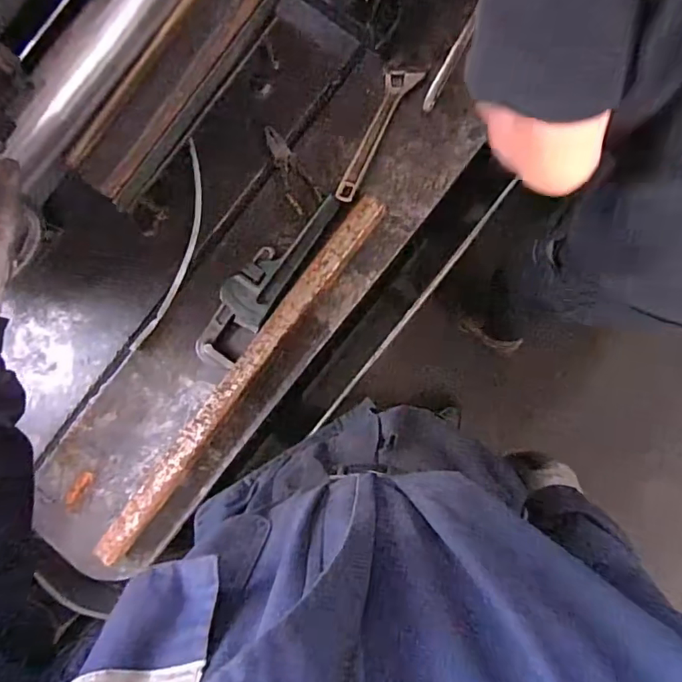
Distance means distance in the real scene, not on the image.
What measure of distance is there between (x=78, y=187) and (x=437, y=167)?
658mm

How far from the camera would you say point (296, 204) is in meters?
0.91

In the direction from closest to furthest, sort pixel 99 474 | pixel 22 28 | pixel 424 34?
pixel 22 28 < pixel 424 34 < pixel 99 474

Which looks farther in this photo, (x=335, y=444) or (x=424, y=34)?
(x=424, y=34)

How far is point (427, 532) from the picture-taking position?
1.065 ft

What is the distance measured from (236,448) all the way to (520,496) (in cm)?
54.2

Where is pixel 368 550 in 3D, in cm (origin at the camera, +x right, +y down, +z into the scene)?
(1.6, 11.9, 28.3)

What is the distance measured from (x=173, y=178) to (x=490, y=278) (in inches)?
39.00

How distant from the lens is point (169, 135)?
79.6cm

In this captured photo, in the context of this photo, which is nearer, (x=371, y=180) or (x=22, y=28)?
(x=22, y=28)

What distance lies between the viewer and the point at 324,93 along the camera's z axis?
0.93 metres

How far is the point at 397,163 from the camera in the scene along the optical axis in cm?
90.8

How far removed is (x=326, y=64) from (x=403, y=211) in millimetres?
305

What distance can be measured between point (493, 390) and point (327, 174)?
970 millimetres

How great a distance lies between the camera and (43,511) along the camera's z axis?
3.043ft

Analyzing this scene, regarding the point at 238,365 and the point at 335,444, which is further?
the point at 238,365

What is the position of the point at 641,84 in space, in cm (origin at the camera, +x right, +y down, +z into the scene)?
(77.9, -66.6, 128.8)

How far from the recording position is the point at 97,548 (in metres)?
0.89

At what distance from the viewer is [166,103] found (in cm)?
75.5

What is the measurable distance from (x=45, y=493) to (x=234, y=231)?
612 millimetres

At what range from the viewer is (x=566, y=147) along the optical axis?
501 millimetres

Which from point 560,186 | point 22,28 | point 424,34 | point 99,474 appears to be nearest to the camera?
point 560,186

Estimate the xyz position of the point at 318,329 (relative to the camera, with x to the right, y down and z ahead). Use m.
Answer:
(-0.042, -0.021, 0.918)
